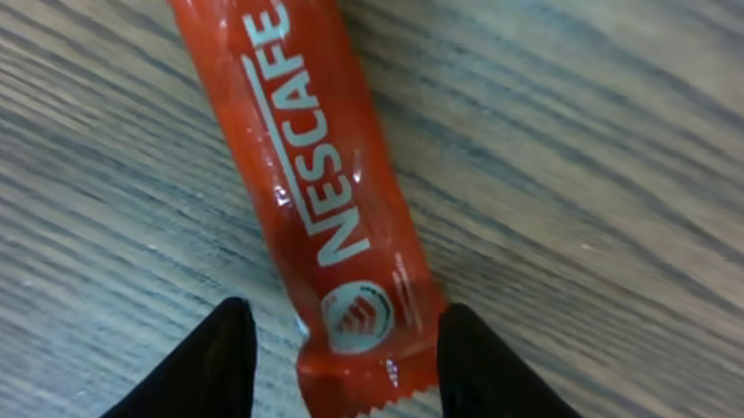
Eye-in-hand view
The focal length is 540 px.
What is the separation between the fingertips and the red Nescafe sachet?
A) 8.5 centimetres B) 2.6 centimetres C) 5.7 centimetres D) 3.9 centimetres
D)
